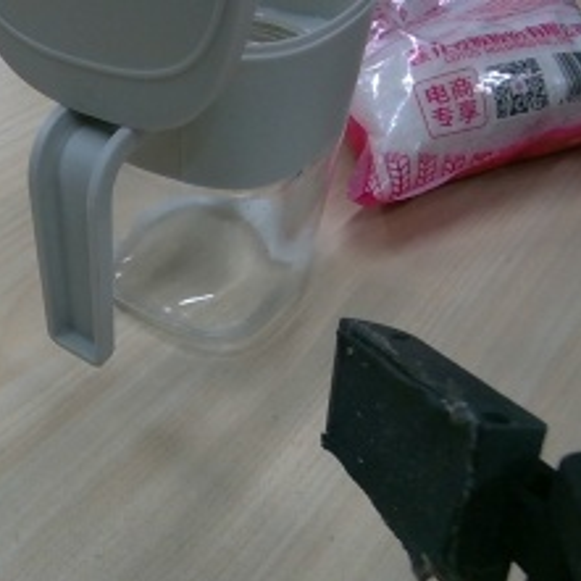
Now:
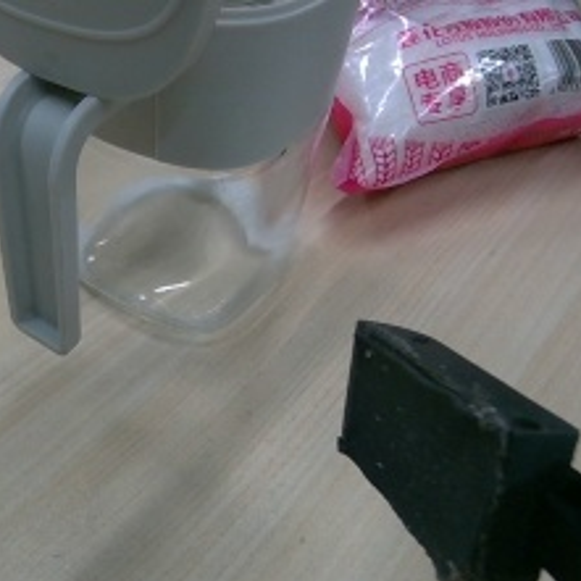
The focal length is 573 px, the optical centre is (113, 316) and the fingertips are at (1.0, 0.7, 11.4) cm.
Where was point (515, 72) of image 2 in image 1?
[523, 85]
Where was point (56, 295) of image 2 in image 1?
[92, 310]
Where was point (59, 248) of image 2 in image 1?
[96, 267]
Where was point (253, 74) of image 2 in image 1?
[274, 103]
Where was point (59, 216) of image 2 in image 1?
[96, 238]
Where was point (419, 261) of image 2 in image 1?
[436, 269]
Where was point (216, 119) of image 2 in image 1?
[240, 144]
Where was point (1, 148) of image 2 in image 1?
[41, 176]
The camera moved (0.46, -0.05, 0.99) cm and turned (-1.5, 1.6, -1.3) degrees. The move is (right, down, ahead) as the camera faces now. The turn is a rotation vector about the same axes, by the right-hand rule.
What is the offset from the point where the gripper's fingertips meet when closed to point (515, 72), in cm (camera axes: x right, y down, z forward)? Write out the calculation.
Match in image 1: (523, 85)
Lens distortion: small
With the camera's turn undone = (523, 85) rotated by (1.5, -1.6, 1.3) degrees = (509, 81)
Shift in y = 81 − 72 = 9 px, too small to triangulate
Estimated depth ≈ 21.9 cm
Right of the camera ≈ 15.6 cm
Down from the camera ≈ -9.4 cm
From the fingertips = (right, down, depth) − fingertips = (15.6, -9.4, 21.9) − (1.0, 0.7, 11.4) = (14.6, -10.1, 10.5) cm
Is that point where the fingertips would close? no
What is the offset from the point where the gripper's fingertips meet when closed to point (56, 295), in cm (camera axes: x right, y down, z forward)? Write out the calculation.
Match in image 1: (92, 310)
Lens distortion: small
With the camera's turn undone = (92, 310) rotated by (1.5, -1.6, 1.3) degrees = (76, 294)
Shift in x = 76 − 56 = 20 px
Pixels from centre = 76 − 113 = -37 px
Depth = (focal length × move right − pixels from centre × move ahead) ÷ shift = (573 × 0.46 − (-37) × 0.99) ÷ 20 = (263.58 − (-36.63)) ÷ 20 = 300.21 ÷ 20 = 15.0 cm
Right of the camera = (x − centre x) × depth ÷ focal length = (56 − 113) × 15.0 ÷ 573 = -1.5 cm
Down from the camera = (y − centre y) × depth ÷ focal length = (295 − 316) × 15.0 ÷ 573 = -0.5 cm
From the fingertips = (right, down, depth) − fingertips = (-1.5, -0.5, 15.0) − (1.0, 0.7, 11.4) = (-2.5, -1.2, 3.6) cm
Is that point where the fingertips would close? no
